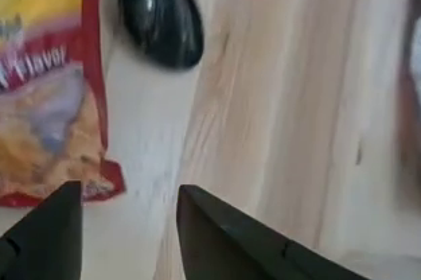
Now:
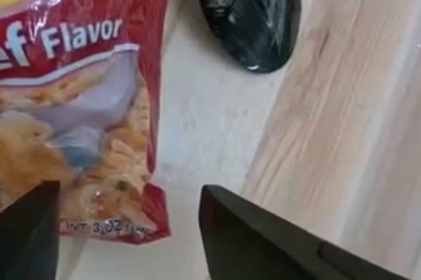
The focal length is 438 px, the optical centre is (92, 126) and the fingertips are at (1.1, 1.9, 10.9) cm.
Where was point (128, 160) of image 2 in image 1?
[86, 142]
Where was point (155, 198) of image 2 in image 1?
[111, 166]
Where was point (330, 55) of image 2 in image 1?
[232, 51]
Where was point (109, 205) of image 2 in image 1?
[78, 174]
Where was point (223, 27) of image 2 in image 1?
[149, 42]
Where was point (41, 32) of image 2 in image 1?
[14, 65]
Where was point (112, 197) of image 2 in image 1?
[78, 168]
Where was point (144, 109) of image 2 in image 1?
[92, 106]
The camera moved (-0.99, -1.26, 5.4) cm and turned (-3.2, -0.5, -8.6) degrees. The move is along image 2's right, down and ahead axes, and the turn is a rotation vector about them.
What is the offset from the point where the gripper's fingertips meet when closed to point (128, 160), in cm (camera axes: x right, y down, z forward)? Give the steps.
In image 1: (86, 142)
Lens distortion: small
Corrected for the turn = (86, 142) rotated by (3.2, 0.5, 8.6) degrees = (89, 117)
Shift in y = 117 - 160 = -43 px
Pixels from centre = 117 - 126 = -9 px
Depth = (focal length * move down - pixels from centre * move ahead) / shift = (438 * (-1.26) - (-9) * 5.4) / (-43) = (-551.88 - (-48.6)) / (-43) = -503.28 / (-43) = 11.7 cm
Right of the camera = (x - centre x) * depth / focal length = (128 - 92) * 11.7 / 438 = 1.0 cm
Down from the camera = (y - centre y) * depth / focal length = (160 - 126) * 11.7 / 438 = 0.9 cm
From the fingertips = (right, down, depth) - fingertips = (1.0, 0.9, 11.7) - (1.1, 1.9, 10.9) = (-0.1, -1.0, 0.8) cm
Between the fingers? maybe
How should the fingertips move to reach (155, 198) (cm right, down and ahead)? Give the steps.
In image 1: (111, 166)
Lens distortion: small
Corrected for the turn = (111, 166) rotated by (3.2, 0.5, 8.6) degrees = (110, 144)
Shift in y = 144 - 198 = -54 px
Pixels from centre = 144 - 126 = 18 px
Depth = (focal length * move down - pixels from centre * move ahead) / shift = (438 * (-1.26) - 18 * 5.4) / (-54) = (-551.88 - 97.2) / (-54) = -649.08 / (-54) = 12.0 cm
Right of the camera = (x - centre x) * depth / focal length = (155 - 92) * 12.0 / 438 = 1.7 cm
Down from the camera = (y - centre y) * depth / focal length = (198 - 126) * 12.0 / 438 = 2.0 cm
From the fingertips = (right, down, depth) - fingertips = (1.7, 2.0, 12.0) - (1.1, 1.9, 10.9) = (0.6, 0.1, 1.1) cm
Between the fingers? maybe
